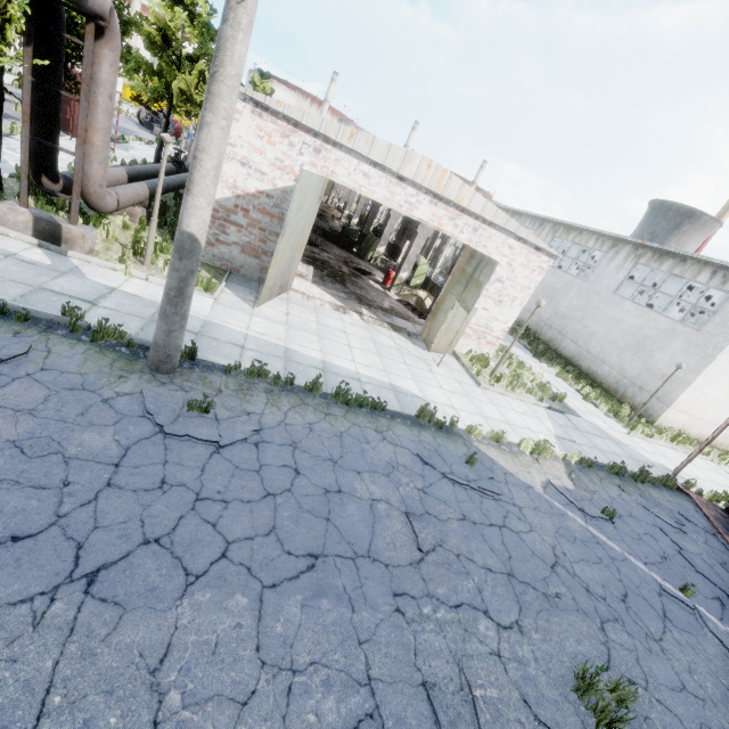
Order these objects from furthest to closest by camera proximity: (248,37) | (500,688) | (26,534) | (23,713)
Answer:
(248,37) → (500,688) → (26,534) → (23,713)

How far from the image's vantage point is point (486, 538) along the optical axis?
20.9 feet

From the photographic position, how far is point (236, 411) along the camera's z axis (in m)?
6.46

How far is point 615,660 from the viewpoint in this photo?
5.30 meters

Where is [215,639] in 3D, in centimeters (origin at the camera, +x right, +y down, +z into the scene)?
(-145, 268, 355)

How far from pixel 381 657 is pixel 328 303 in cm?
1112

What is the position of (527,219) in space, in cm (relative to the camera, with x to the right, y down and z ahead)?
(1426, -1267, 3180)

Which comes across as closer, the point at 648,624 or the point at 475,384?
the point at 648,624

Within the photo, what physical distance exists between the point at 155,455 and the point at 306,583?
268 cm

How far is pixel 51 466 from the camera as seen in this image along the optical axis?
432 centimetres

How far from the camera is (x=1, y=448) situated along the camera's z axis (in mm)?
4254

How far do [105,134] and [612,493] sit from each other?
620 inches

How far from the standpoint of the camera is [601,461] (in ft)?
37.0

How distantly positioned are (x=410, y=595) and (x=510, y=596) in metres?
1.80

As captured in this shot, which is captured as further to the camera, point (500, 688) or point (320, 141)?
point (320, 141)

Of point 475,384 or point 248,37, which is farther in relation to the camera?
point 475,384

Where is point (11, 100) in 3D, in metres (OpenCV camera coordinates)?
(-20.55, -15.37, 21.25)

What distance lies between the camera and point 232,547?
4.39m

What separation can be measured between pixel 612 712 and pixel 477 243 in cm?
1256

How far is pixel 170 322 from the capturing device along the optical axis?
606 centimetres

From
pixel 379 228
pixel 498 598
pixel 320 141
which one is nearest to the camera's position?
pixel 498 598

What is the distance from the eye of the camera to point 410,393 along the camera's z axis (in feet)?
33.2

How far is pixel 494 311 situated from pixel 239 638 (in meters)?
14.0
